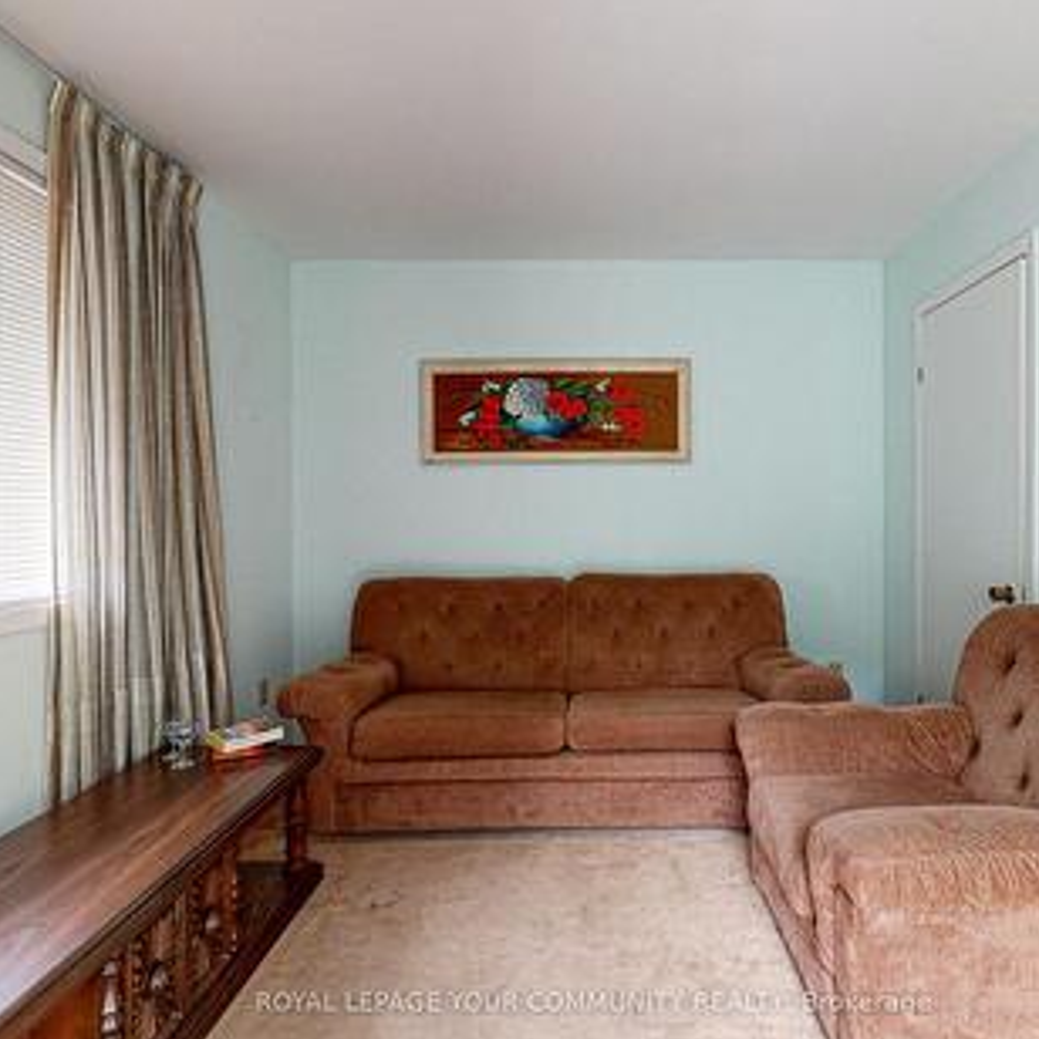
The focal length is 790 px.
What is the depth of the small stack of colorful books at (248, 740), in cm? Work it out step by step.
Endpoints: (205, 748), (285, 730)
True size ≈ 24.9 cm
Size in pixels = sqrt((285 - 205)^2 + (748 - 730)^2) = 82 px
Depth = focal length * true size / size in pixels = 790 * 24.9 / 82 = 239.9 cm
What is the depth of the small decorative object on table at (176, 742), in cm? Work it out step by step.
Endpoints: (178, 719), (178, 770)
True size ≈ 15.2 cm
Size in pixels = 770 - 719 = 51 px
Depth = focal length * true size / size in pixels = 790 * 15.2 / 51 = 235.5 cm
